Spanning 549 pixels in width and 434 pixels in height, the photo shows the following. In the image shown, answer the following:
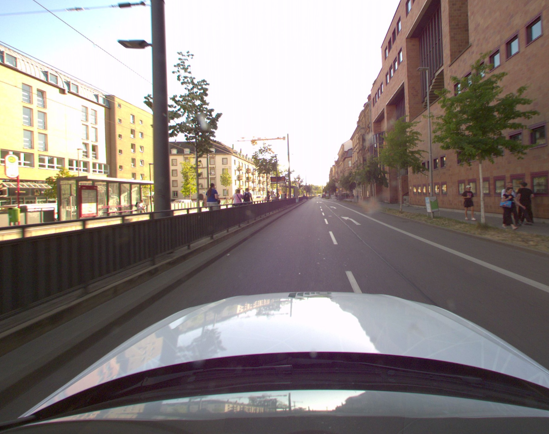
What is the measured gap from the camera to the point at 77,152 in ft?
137

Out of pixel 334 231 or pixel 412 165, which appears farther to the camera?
pixel 412 165

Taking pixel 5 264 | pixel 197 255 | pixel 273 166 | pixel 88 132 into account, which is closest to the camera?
pixel 5 264

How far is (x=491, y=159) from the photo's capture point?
10.4 meters

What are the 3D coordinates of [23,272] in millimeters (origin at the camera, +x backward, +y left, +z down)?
(-3107, 2526, 541)

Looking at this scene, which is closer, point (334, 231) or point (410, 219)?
point (334, 231)

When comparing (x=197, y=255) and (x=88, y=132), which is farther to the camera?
(x=88, y=132)

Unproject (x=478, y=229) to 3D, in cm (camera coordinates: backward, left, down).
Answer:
(-926, -781, 51)

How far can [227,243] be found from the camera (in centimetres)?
823

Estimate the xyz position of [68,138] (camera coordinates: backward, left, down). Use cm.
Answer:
(-4040, 2880, -1118)

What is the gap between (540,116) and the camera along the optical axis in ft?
30.1

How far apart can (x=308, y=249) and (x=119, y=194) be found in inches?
772

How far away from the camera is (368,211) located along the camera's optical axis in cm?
2372

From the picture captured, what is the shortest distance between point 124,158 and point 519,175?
2167 inches

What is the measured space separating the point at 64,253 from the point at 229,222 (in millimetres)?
6085

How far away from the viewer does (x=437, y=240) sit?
328 inches

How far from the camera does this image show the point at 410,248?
7.19 m

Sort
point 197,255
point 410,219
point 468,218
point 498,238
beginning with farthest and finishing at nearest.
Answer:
point 410,219 → point 468,218 → point 498,238 → point 197,255

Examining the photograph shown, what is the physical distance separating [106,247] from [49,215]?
16.9m

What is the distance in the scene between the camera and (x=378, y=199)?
40952mm

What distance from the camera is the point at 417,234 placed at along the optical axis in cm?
962

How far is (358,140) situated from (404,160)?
33314 mm

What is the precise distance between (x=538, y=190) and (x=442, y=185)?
27.8 ft
